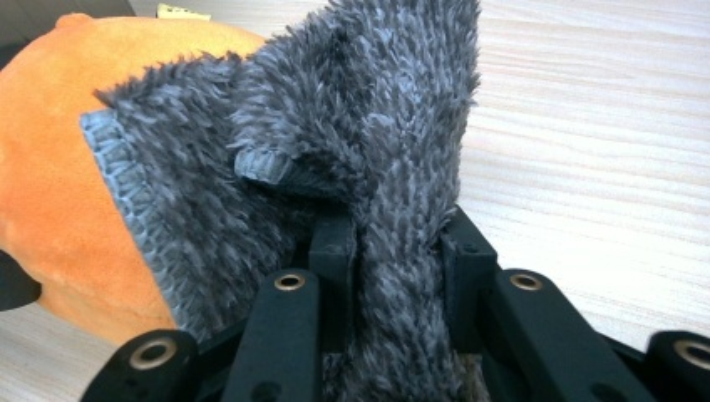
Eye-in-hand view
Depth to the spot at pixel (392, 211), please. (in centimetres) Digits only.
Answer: 8.2
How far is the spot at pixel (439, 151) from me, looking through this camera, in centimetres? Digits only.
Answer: 8.5
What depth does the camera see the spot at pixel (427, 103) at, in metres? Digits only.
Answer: 0.085
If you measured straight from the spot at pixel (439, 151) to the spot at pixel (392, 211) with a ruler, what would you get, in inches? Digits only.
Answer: 0.7
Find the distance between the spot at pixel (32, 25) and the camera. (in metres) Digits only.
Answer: 0.309
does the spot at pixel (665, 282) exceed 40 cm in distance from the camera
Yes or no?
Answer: no
